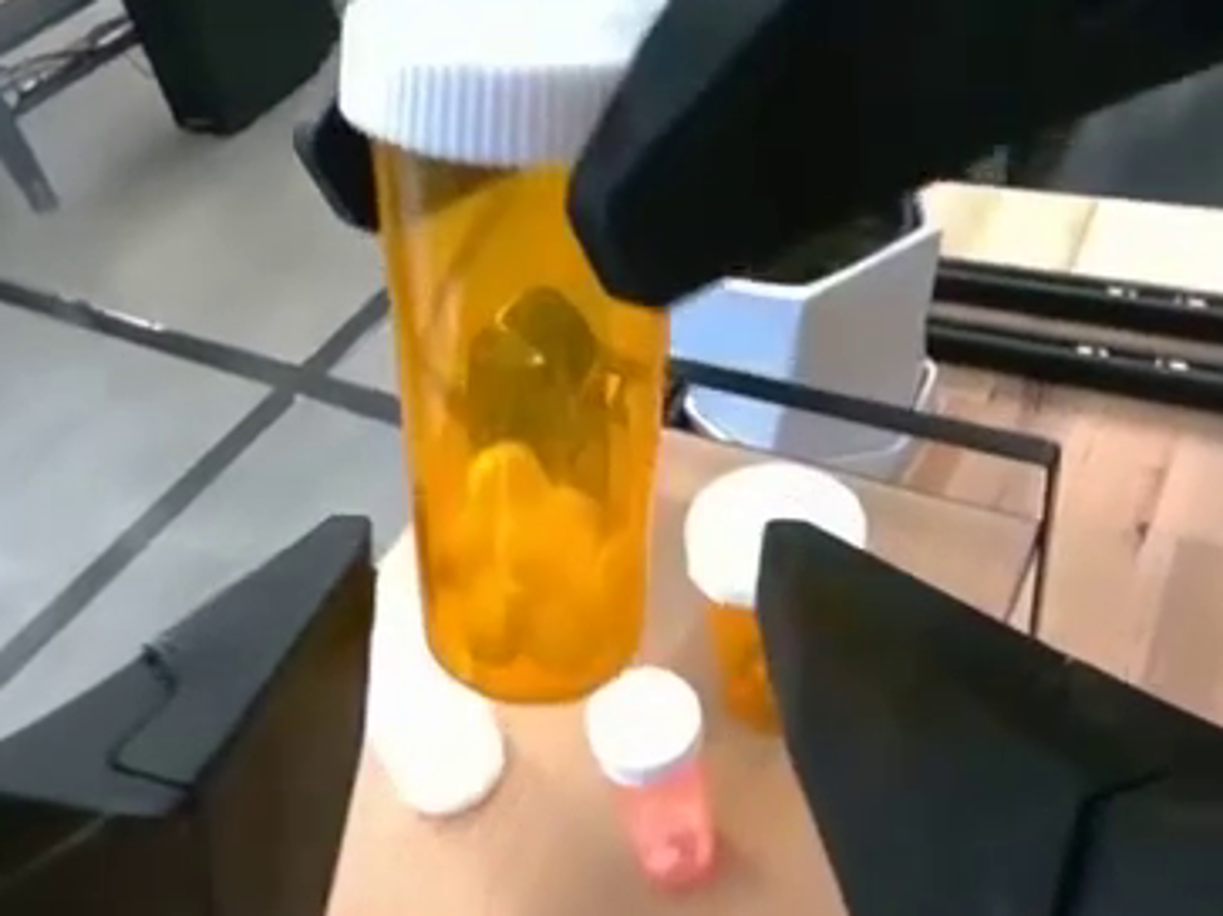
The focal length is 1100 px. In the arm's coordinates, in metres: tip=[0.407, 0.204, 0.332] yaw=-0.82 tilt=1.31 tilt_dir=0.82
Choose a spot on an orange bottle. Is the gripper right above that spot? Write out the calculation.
Orange bottle: pixel (517, 409)
Going straight down, the gripper lands at: (589, 572)
Offset right in the picture ≈ -0.003 m
Offset up in the picture ≈ 0.003 m
Picture right, in the arm's axes = (cos(yaw), sin(yaw)) = (cos(-0.82), sin(-0.82)) = (0.682, -0.731)
Picture up, in the arm's axes = (-sin(yaw), cos(yaw)) = (0.731, 0.682)
Move = offset right × picture right + offset up × picture up = -0.003 × (0.682, -0.731) + 0.003 × (0.731, 0.682) = (0.000, 0.004) m
Target = tip + move = (0.407, 0.204) + (0.000, 0.004) = (0.407, 0.208) m
Length of the move = √(0.000² + 0.004²) = 0.004 m
Lined up (within 0.02 m)? 0.004 < 0.02, so yes
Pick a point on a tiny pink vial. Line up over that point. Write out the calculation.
Tiny pink vial: pixel (651, 745)
Going straight down, the gripper lands at: (589, 572)
Offset right in the picture ≈ -0.007 m (measured in the arm's xy plane; from this camera angle, the point appears right of the landing spot)
Offset up in the picture ≈ 0.076 m (measured in the arm's xy plane; from this camera angle, the point appears below the landing spot)
Picture right, in the arm's axes = (cos(yaw), sin(yaw)) = (cos(-0.82), sin(-0.82)) = (0.682, -0.731)
Picture up, in the arm's axes = (-sin(yaw), cos(yaw)) = (0.731, 0.682)
Move = offset right × picture right + offset up × picture up = -0.007 × (0.682, -0.731) + 0.076 × (0.731, 0.682) = (0.051, 0.057) m
Target = tip + move = (0.407, 0.204) + (0.051, 0.057) = (0.458, 0.261) m
Length of the move = √(0.051² + 0.057²) = 0.076 m
Lined up before moving (within 0.02 m)? 0.076 ≥ 0.02, so no
